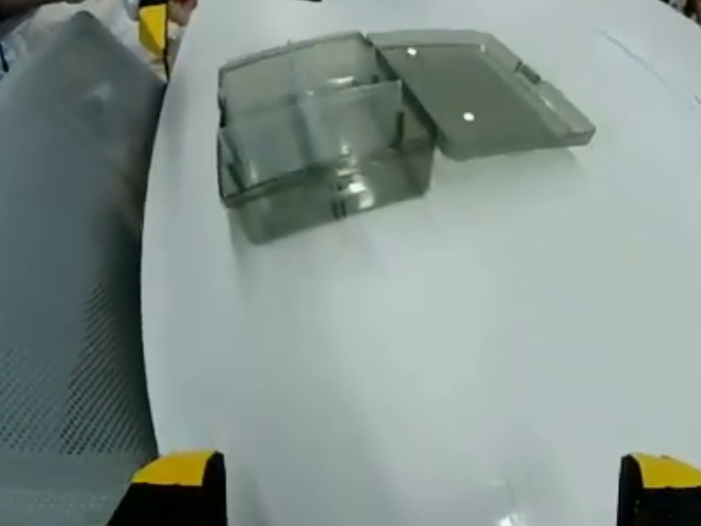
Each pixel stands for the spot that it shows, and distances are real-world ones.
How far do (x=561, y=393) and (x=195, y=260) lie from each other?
8.59 inches

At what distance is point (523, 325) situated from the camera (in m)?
0.17

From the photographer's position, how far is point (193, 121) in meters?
0.30

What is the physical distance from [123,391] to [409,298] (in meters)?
0.18

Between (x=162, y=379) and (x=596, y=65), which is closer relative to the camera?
(x=162, y=379)

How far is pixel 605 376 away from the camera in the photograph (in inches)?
5.82

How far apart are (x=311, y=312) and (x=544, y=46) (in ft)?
1.26

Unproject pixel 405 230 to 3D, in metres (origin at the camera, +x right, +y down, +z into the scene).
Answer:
(0.031, -0.019, 0.208)

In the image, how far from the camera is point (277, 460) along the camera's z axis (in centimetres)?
15.2

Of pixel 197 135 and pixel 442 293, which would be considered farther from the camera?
pixel 197 135

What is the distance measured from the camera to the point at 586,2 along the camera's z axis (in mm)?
450

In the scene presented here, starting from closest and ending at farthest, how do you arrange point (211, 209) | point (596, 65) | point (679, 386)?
point (679, 386) < point (211, 209) < point (596, 65)

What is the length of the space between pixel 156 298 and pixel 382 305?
0.455ft

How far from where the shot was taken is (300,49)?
264 mm

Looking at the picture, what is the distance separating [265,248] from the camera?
21.4 cm

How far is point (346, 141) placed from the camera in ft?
0.76

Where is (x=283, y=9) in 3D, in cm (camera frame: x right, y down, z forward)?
(-11.6, -36.4, 44.1)

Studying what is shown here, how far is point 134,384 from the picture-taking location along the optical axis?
0.20 meters

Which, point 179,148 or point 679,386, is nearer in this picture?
point 679,386

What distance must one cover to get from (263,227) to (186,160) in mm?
129

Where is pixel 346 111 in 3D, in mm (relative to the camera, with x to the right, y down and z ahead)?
(-6, -91, 211)

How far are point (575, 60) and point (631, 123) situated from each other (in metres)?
0.12

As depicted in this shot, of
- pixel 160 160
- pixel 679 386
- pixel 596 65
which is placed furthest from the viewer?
pixel 596 65
